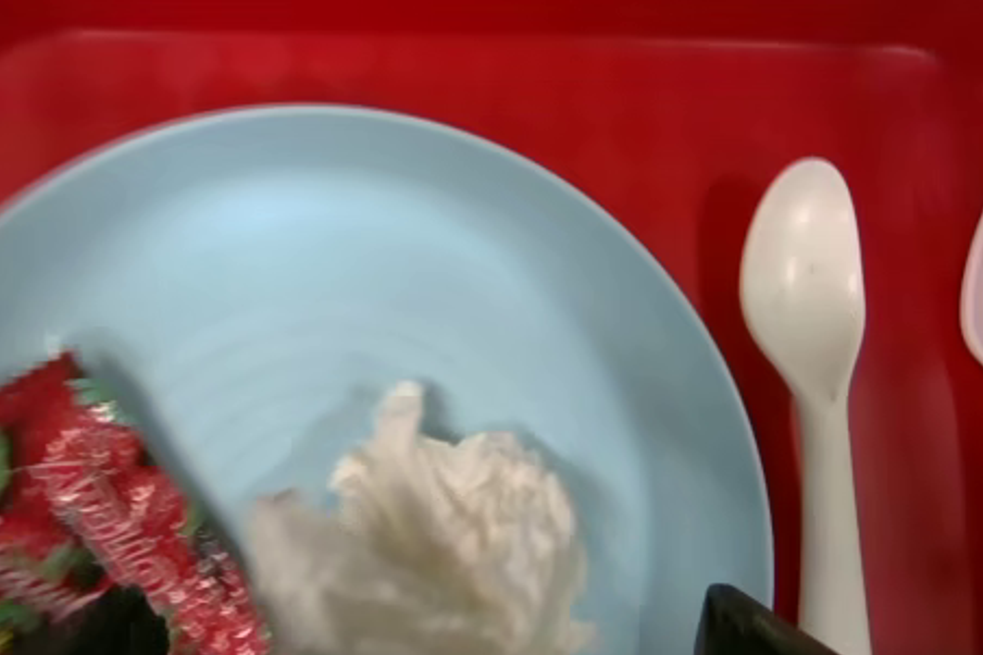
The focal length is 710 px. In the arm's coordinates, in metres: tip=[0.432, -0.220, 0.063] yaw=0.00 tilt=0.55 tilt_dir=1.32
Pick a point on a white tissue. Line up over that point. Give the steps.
White tissue: pixel (418, 588)
Spot straight below the gripper: (387, 548)
Error right in the picture ≈ 0.007 m
Error up in the picture ≈ -0.009 m
Picture right, in the arm's axes = (cos(yaw), sin(yaw)) = (cos(0.00), sin(0.00)) = (1.000, 0.000)
Picture up, in the arm's axes = (-sin(yaw), cos(yaw)) = (0.000, 1.000)
Move = error right × picture right + error up × picture up = 0.007 × (1.000, 0.000) + (-0.009) × (0.000, 1.000) = (0.007, -0.009) m
New position = tip + move = (0.432, -0.220) + (0.007, -0.009) = (0.439, -0.229) m
Length of the move = √(0.007² + (-0.009)²) = 0.011 m
Lined up before the move (within 0.02 m)? 0.011 < 0.02, so yes
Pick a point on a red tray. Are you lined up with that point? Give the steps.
Red tray: pixel (660, 83)
Spot straight below the gripper: (387, 548)
Error right in the picture ≈ 0.067 m
Error up in the picture ≈ 0.112 m
Picture right, in the arm's axes = (cos(yaw), sin(yaw)) = (cos(0.00), sin(0.00)) = (1.000, 0.000)
Picture up, in the arm's axes = (-sin(yaw), cos(yaw)) = (0.000, 1.000)
Move = error right × picture right + error up × picture up = 0.067 × (1.000, 0.000) + 0.112 × (0.000, 1.000) = (0.067, 0.112) m
New position = tip + move = (0.432, -0.220) + (0.067, 0.112) = (0.499, -0.108) m
Length of the move = √(0.067² + 0.112²) = 0.131 m
Lined up (within 0.02 m)? 0.131 ≥ 0.02, so no
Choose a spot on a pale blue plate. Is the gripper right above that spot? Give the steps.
Pale blue plate: pixel (283, 257)
Spot straight below the gripper: (387, 548)
Error right in the picture ≈ -0.023 m
Error up in the picture ≈ 0.063 m
Picture right, in the arm's axes = (cos(yaw), sin(yaw)) = (cos(0.00), sin(0.00)) = (1.000, 0.000)
Picture up, in the arm's axes = (-sin(yaw), cos(yaw)) = (0.000, 1.000)
Move = error right × picture right + error up × picture up = -0.023 × (1.000, 0.000) + 0.063 × (0.000, 1.000) = (-0.023, 0.063) m
New position = tip + move = (0.432, -0.220) + (-0.023, 0.063) = (0.409, -0.157) m
Length of the move = √((-0.023)² + 0.063²) = 0.067 m
Lined up (within 0.02 m)? 0.067 ≥ 0.02, so no
